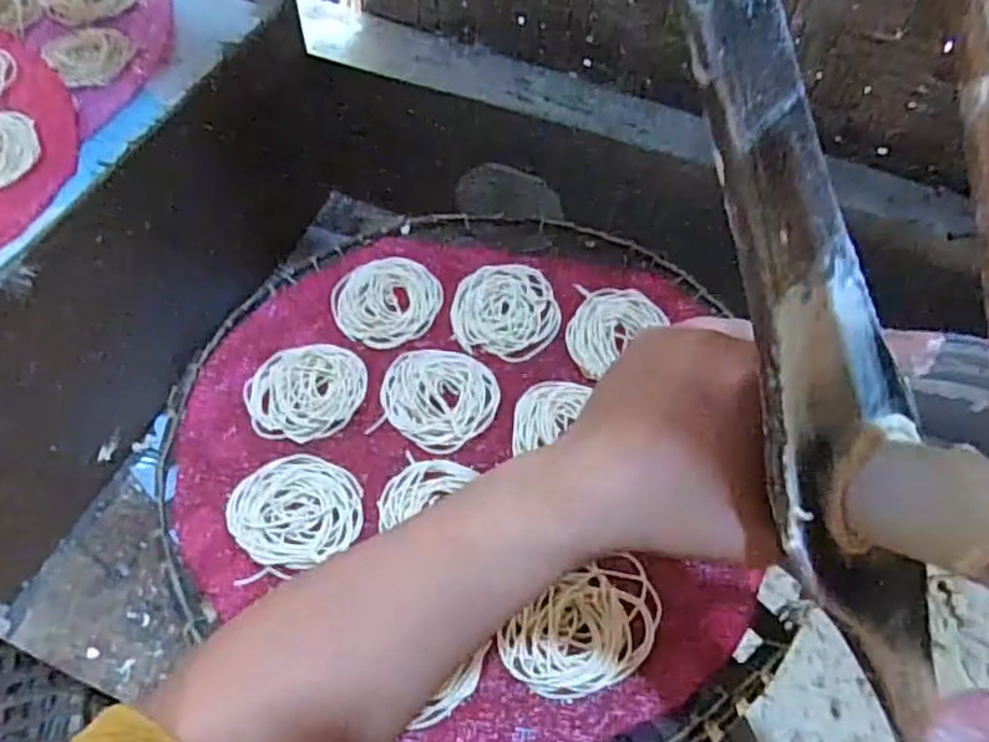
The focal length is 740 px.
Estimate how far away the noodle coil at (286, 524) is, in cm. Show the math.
Opposite edges: (236, 544), (357, 480)
Physical size ≈ 7.9 cm
Size in pixels = √((357 − 236)² + (544 − 480)²) = 137 px
Depth = focal length × physical size ÷ size in pixels = 740 × 7.9 ÷ 137 = 42.7 cm
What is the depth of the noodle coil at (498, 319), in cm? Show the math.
Opposite edges: (449, 312), (561, 313)
Physical size ≈ 7.7 cm
Size in pixels = √((561 − 449)² + (313 − 312)²) = 112 px
Depth = focal length × physical size ÷ size in pixels = 740 × 7.7 ÷ 112 = 50.9 cm
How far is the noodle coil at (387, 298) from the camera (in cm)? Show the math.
Opposite edges: (330, 303), (443, 303)
Physical size ≈ 7.8 cm
Size in pixels = 443 − 330 = 113 px
Depth = focal length × physical size ÷ size in pixels = 740 × 7.8 ÷ 113 = 51.1 cm
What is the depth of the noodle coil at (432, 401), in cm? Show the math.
Opposite edges: (379, 396), (501, 396)
Physical size ≈ 7.8 cm
Size in pixels = 501 − 379 = 122 px
Depth = focal length × physical size ÷ size in pixels = 740 × 7.8 ÷ 122 = 47.3 cm
